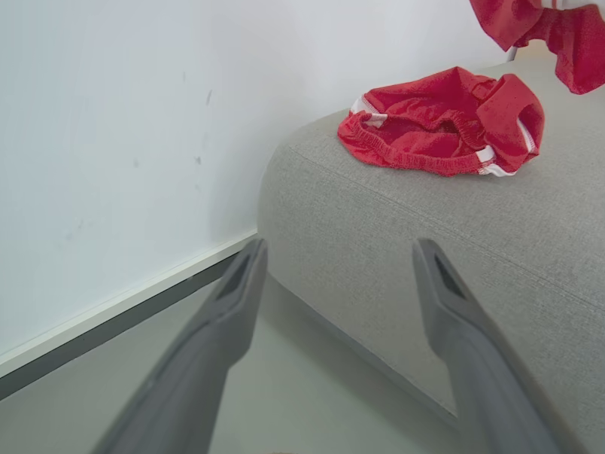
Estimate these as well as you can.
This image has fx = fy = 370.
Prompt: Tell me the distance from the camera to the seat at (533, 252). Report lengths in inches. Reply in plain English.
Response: I'd say 13.2 inches.

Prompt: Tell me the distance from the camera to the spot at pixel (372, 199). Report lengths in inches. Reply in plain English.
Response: I'd say 16.7 inches.

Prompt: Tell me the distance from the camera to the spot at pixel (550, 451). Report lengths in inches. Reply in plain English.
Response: I'd say 2.1 inches.

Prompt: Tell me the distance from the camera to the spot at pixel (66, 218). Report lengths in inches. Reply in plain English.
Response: I'd say 19.8 inches.

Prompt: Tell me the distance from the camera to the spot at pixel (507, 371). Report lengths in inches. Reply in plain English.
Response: I'd say 2.7 inches.

